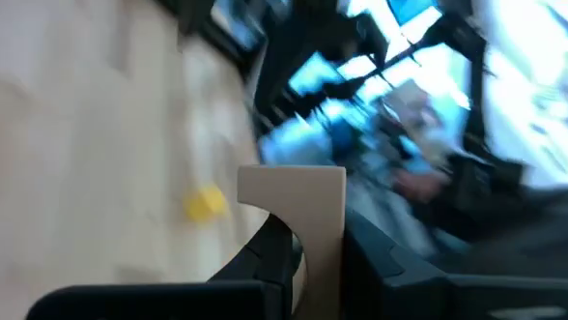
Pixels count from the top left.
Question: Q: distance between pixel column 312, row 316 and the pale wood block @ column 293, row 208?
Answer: around 3.0 cm

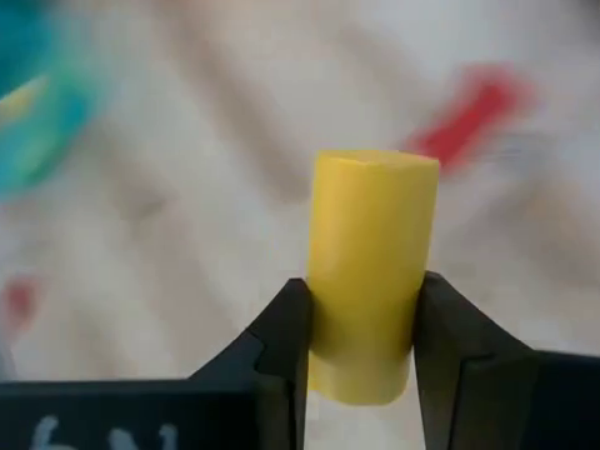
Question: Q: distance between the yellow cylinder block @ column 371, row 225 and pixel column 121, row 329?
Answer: around 38.5 cm

